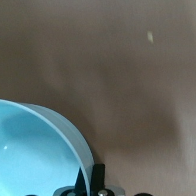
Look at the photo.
Prompt: For this image, determine the depth of pixel (12, 35). (Unit: mm) Just the number.
Response: 186

Prompt: Going by depth from the camera, is pixel (40, 113) the nearer one relative to pixel (194, 121)?
Response: Yes

Prompt: distance pixel (40, 113) and pixel (111, 0)
(Unit: mm) Just the number.
Response: 96

Prompt: Range to the blue bowl near (0, 164) in mm? Just the number.
Response: 179

Prompt: Depth reading at pixel (2, 47) in mm? Just the number.
Response: 188

Prompt: What is the Euclidean distance between the blue bowl near (0, 164) and pixel (118, 158) in mm? Just the number.
Response: 91

Prompt: Depth of pixel (118, 158) from the viewer in mm? Just the number.
Response: 171

